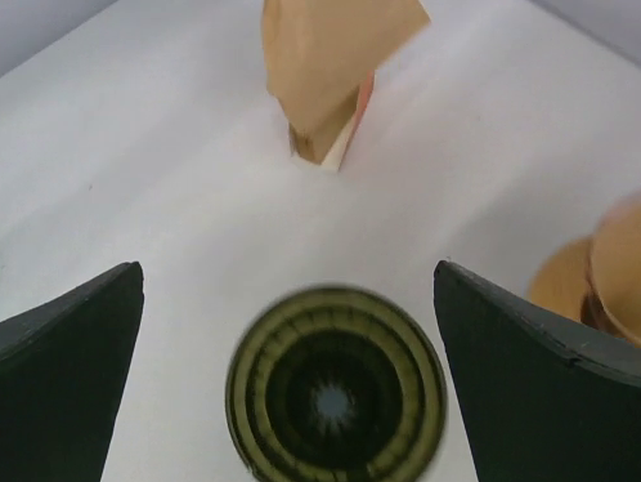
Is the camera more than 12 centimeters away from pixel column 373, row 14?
Yes
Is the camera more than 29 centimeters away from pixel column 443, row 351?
Yes
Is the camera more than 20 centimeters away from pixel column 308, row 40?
Yes
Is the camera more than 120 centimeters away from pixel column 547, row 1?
No
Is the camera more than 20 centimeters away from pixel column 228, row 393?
Yes
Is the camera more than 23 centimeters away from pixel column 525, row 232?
Yes
